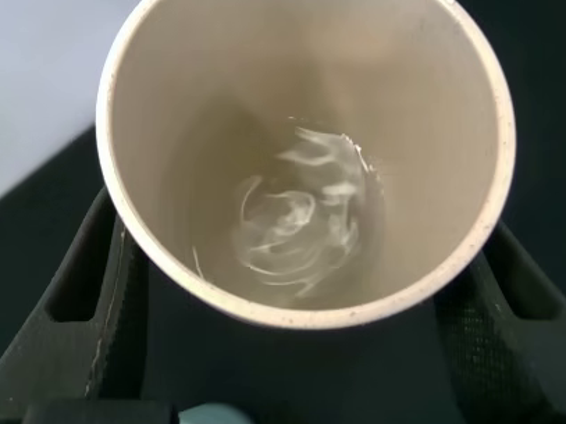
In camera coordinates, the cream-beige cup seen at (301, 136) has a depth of 0.138 m.
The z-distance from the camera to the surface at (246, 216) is 0.144 m.
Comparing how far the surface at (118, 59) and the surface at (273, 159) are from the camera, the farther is the surface at (273, 159).
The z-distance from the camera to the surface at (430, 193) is 0.107 m.
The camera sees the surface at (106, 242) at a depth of 0.095 m.
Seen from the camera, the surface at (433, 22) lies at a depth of 0.093 m.
